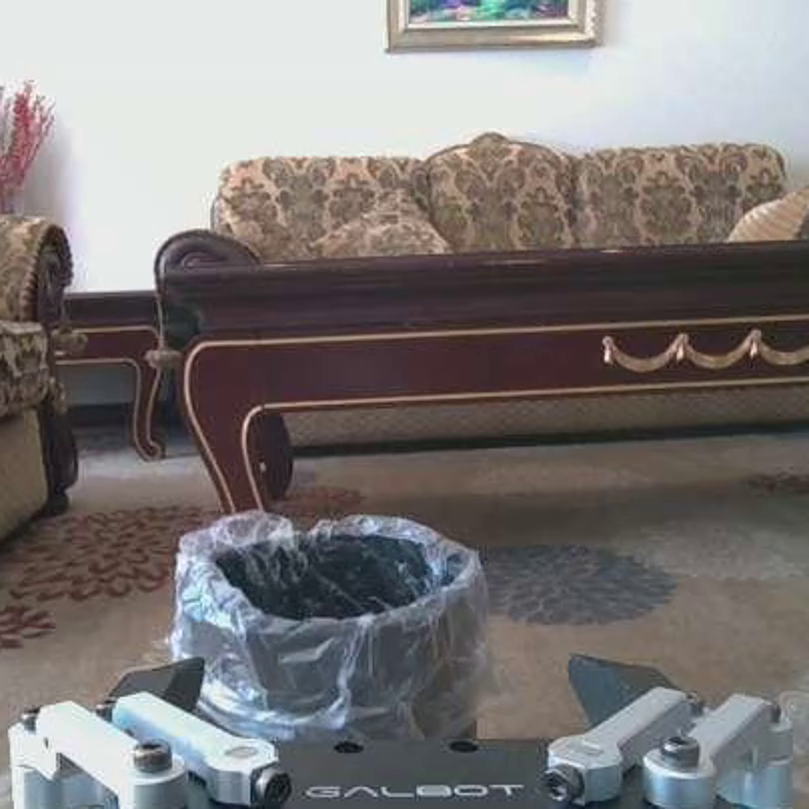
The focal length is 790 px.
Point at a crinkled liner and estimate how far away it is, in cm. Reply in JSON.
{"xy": [405, 671], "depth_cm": 49.6}
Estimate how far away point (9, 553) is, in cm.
155.9
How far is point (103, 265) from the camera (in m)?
3.090
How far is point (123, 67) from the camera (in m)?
2.929
